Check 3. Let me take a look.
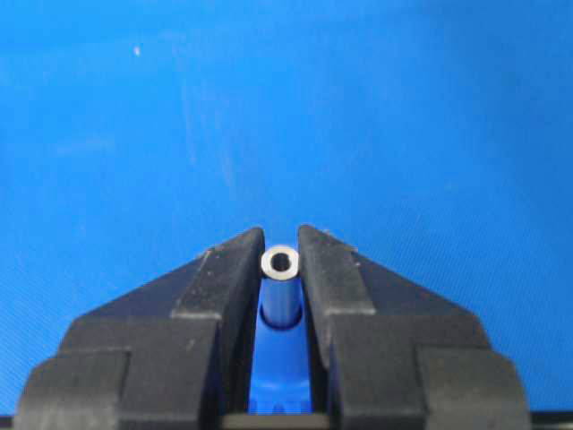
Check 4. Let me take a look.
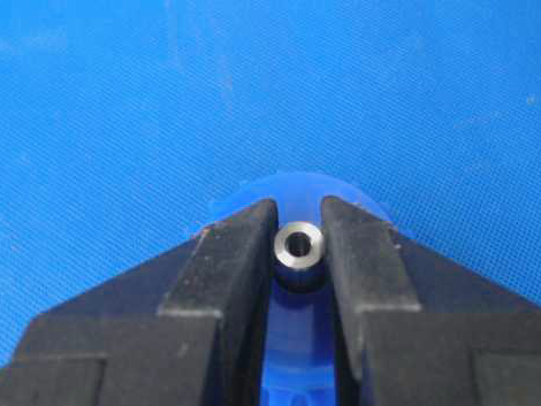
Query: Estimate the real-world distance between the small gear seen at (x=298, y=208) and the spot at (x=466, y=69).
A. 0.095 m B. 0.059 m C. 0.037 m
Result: A
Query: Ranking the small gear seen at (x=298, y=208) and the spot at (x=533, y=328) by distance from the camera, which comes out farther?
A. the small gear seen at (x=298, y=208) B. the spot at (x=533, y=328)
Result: A
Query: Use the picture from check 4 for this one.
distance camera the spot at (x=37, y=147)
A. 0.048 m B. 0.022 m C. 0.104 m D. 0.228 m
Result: D
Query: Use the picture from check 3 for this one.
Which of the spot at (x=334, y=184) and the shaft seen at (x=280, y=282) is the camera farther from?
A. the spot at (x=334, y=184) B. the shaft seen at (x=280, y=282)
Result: A
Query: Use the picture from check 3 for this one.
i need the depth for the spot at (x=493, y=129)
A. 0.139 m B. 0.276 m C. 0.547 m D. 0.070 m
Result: B
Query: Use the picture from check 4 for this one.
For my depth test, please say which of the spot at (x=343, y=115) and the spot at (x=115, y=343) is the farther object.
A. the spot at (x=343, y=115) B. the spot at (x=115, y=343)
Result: A
